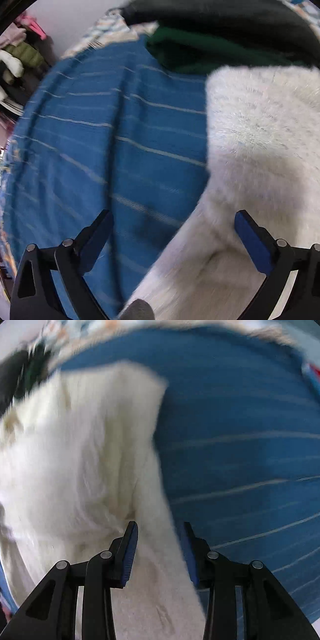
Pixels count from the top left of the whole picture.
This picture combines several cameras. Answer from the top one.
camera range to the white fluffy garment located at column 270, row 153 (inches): 4
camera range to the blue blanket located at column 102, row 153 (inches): 8
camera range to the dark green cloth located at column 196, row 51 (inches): 7
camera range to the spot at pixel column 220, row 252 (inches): 4
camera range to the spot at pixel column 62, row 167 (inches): 9
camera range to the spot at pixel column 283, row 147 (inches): 4
